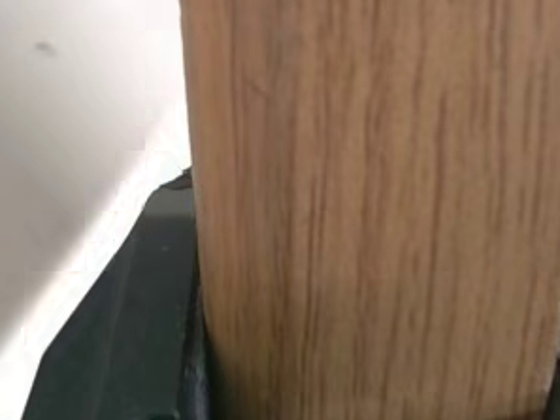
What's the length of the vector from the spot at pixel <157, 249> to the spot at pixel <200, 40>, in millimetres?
24 millimetres
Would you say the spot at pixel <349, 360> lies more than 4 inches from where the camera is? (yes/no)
No
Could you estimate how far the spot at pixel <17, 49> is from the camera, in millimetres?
195 millimetres
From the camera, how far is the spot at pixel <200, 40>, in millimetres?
60 millimetres
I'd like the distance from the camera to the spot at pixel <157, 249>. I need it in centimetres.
7.6 centimetres
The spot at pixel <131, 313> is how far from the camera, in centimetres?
7.0 centimetres
